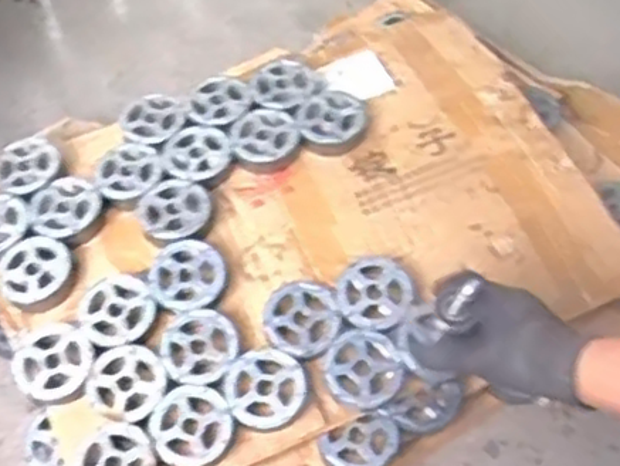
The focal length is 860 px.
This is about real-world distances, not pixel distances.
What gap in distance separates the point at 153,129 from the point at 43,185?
0.14 m

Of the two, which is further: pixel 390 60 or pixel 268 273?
pixel 390 60

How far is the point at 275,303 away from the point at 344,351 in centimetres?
8.6

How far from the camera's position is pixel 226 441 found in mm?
831

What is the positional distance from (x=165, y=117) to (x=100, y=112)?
0.21 m

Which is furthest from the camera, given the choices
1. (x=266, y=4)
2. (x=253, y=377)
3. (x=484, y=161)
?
(x=266, y=4)

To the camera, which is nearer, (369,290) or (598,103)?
(369,290)

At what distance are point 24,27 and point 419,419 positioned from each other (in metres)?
0.93

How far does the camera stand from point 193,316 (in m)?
0.88

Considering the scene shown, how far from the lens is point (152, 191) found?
0.96 m

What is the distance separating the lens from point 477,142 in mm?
995

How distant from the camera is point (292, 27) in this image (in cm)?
135.0

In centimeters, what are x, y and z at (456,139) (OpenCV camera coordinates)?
(17.0, -10.8, 99.8)

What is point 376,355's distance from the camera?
0.87 meters

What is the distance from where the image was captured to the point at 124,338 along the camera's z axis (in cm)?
87.5

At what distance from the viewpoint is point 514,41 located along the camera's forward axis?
1477 millimetres

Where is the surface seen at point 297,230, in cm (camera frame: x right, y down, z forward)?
(-1.4, -0.2, 95.5)

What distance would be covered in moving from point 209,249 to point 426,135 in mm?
290

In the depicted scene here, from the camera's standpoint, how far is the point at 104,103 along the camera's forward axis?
1.20 metres

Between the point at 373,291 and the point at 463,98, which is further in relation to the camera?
the point at 463,98

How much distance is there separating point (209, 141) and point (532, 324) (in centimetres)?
43.7

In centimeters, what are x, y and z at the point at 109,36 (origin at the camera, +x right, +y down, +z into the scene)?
(-33.8, -33.2, 145.5)

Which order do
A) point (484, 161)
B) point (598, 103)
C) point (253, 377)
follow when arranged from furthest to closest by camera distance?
1. point (598, 103)
2. point (484, 161)
3. point (253, 377)
